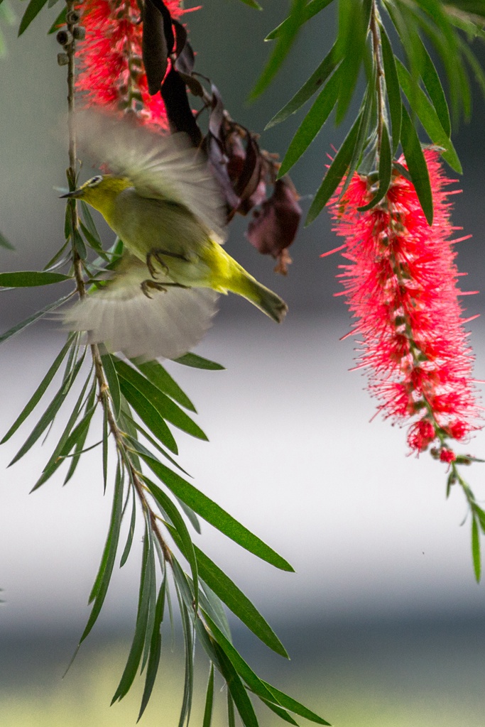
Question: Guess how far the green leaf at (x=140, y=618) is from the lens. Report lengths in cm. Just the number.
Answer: 45.8

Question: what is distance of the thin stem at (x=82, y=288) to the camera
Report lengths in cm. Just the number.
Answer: 44.0

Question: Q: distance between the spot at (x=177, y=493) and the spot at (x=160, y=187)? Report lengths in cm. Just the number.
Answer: 13.2

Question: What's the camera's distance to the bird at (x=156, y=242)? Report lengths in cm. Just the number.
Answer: 46.6

